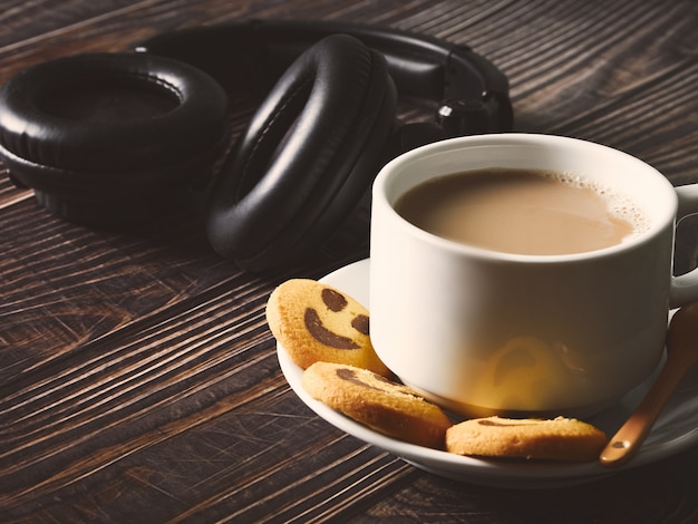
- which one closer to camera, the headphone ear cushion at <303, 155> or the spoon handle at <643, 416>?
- the spoon handle
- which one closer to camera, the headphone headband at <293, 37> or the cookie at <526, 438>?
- the cookie
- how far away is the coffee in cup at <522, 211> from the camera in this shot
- approx. 45.0 cm
